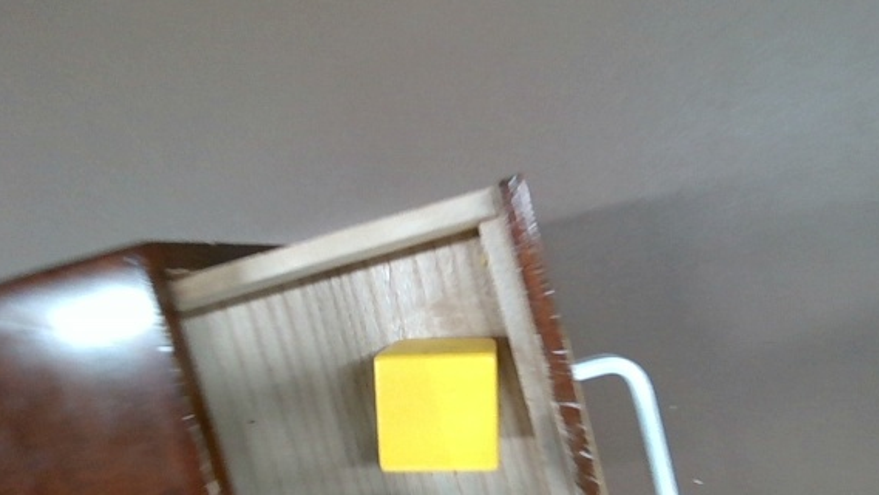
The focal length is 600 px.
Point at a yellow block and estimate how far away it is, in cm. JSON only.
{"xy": [434, 384], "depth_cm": 20.9}
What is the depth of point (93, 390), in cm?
19.9
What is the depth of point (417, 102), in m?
0.385
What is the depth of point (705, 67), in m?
0.370
